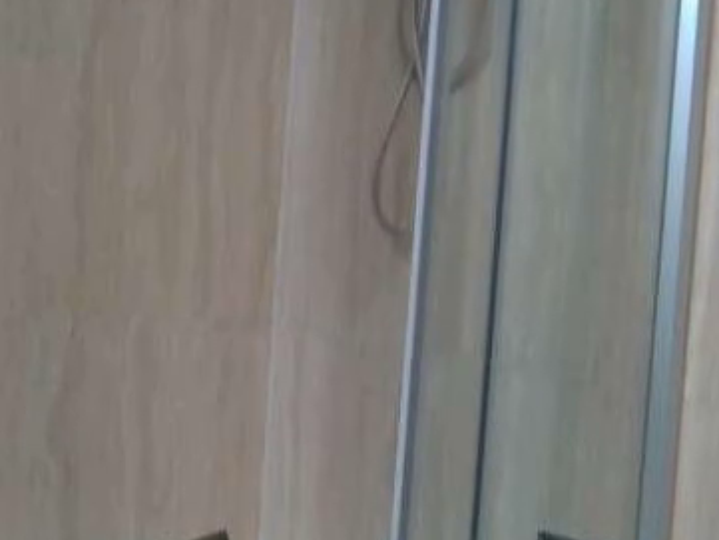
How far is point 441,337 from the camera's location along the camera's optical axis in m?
1.060

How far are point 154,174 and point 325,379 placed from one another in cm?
43.1

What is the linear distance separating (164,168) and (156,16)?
20.4cm

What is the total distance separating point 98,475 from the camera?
3.791 ft

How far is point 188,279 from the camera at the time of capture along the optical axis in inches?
50.05

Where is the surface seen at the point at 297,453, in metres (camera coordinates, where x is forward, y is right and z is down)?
(1.288, -0.123, 0.275)

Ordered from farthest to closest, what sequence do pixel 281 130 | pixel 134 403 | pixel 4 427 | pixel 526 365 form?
1. pixel 281 130
2. pixel 134 403
3. pixel 4 427
4. pixel 526 365

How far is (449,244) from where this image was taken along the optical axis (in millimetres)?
1065

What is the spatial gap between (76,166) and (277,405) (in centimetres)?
51.7

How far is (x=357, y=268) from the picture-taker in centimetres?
121.6

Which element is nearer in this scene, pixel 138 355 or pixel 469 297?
pixel 469 297

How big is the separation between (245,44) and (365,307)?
1.597ft

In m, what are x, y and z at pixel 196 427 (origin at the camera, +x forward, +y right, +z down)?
(1.285, -0.326, 0.236)

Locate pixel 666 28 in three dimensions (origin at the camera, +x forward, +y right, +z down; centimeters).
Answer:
(83.7, 38.4, -22.5)

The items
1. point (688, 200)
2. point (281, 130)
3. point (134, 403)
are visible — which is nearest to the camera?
point (688, 200)

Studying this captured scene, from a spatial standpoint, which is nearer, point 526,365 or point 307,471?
point 526,365

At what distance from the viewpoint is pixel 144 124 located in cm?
120.5

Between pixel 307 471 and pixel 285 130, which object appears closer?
pixel 307 471

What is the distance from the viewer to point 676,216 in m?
0.803

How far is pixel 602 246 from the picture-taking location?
881 mm

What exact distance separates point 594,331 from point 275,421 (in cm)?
70.0

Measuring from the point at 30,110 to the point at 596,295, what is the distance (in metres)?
0.906

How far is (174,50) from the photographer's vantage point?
4.074 ft
